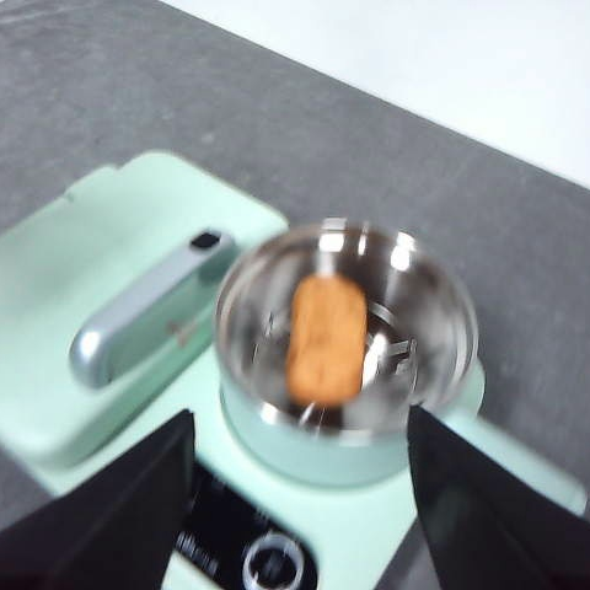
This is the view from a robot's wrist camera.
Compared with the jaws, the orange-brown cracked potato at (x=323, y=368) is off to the right.
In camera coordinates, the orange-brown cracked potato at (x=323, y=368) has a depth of 31.3 centimetres.
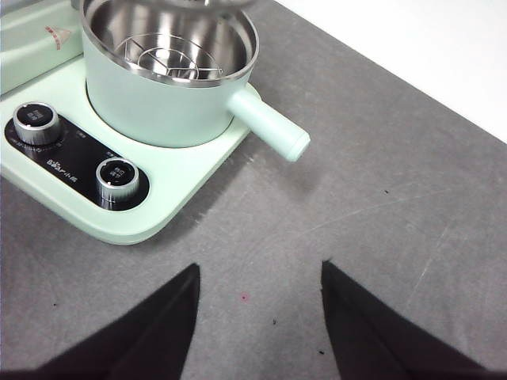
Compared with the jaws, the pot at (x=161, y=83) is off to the left.
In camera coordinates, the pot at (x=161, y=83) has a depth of 28.4 centimetres.
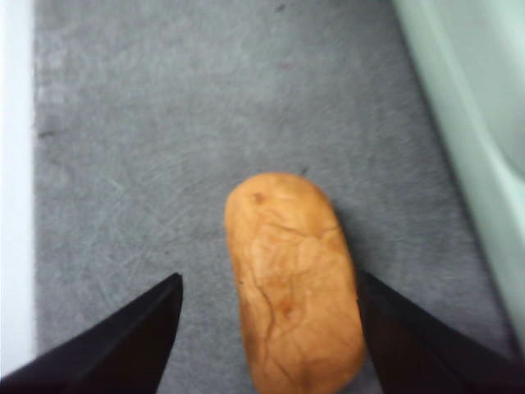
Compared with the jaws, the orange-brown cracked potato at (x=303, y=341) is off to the right.
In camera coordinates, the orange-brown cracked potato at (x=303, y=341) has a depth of 13.2 centimetres.
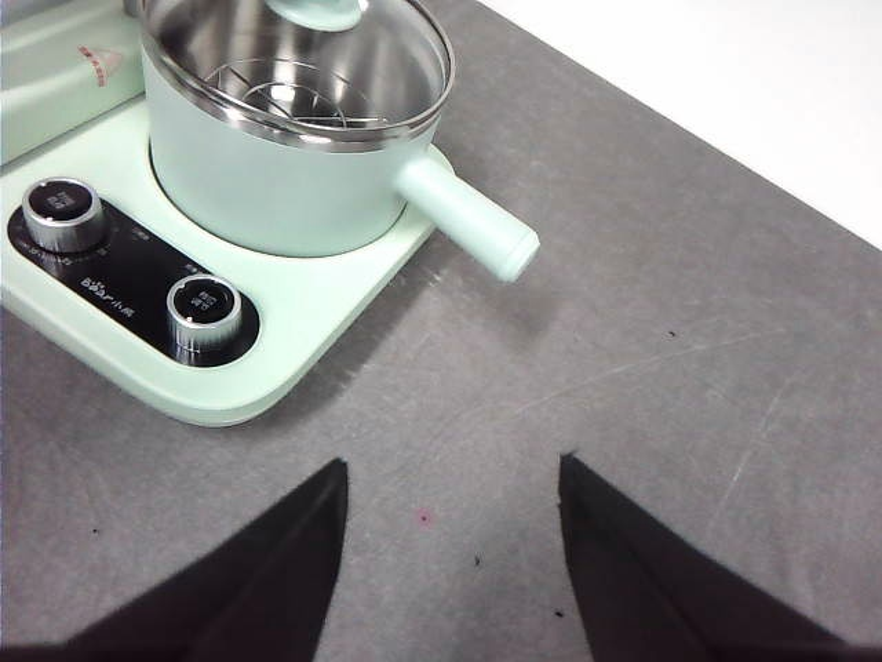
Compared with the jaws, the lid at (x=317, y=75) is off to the left.
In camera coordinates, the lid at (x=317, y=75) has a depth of 37.7 centimetres.
